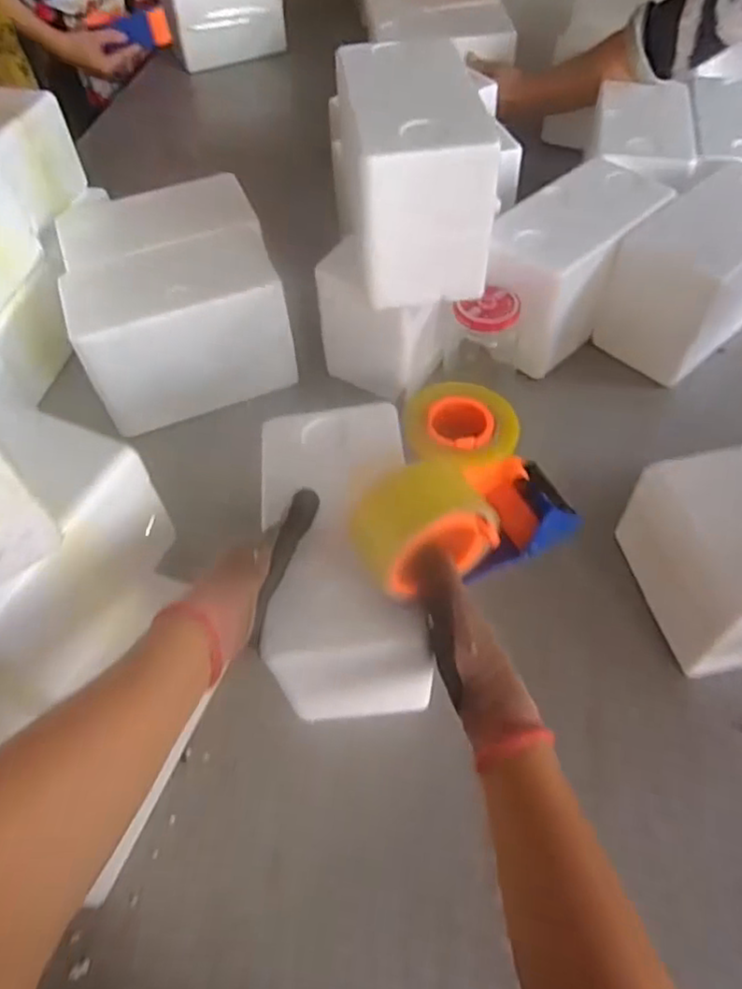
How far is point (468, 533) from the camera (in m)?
0.40
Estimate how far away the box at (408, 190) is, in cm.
63.3
